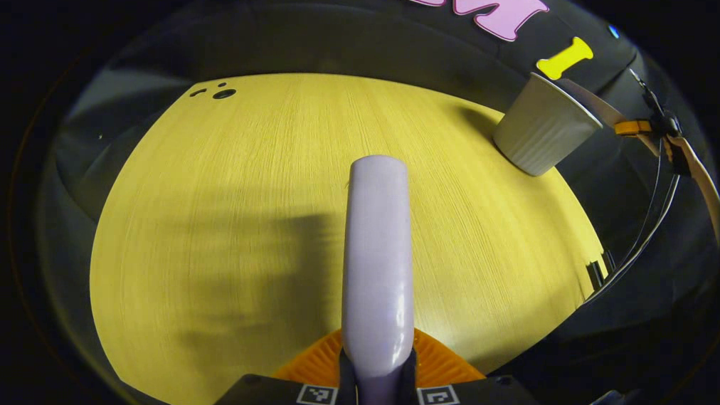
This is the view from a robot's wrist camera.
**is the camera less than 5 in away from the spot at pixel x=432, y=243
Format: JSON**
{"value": false}

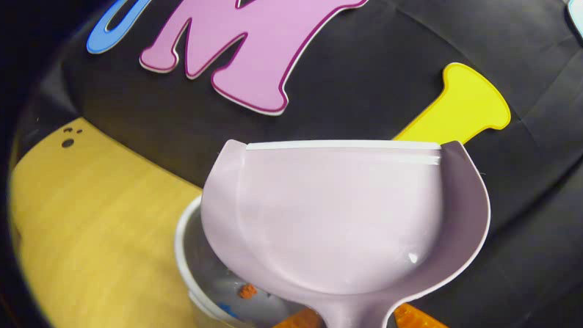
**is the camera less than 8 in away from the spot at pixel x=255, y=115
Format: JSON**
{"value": false}

